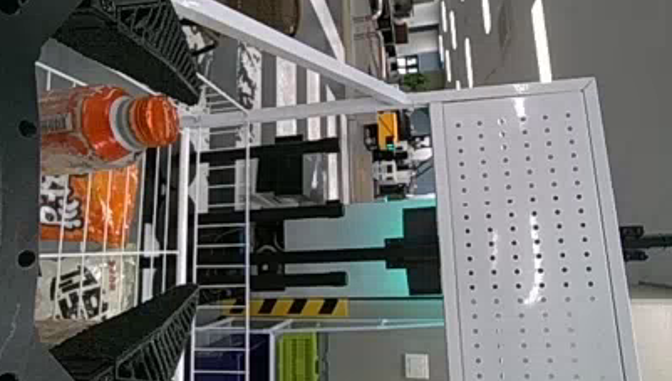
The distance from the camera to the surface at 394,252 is 1.30 m.
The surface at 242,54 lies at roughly 2.73 m from the camera.
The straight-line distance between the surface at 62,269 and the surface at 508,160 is 0.57 m.
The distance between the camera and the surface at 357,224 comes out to 2.20 m.
